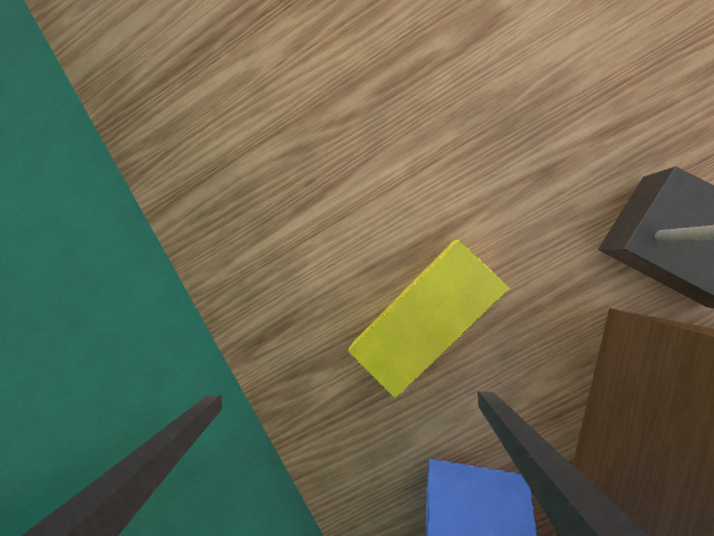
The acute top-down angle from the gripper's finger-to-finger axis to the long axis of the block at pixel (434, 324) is 44°.
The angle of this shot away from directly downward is 8°.
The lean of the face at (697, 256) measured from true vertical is 90°.
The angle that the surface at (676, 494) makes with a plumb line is 0°.
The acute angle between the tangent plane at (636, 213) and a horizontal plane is 90°.
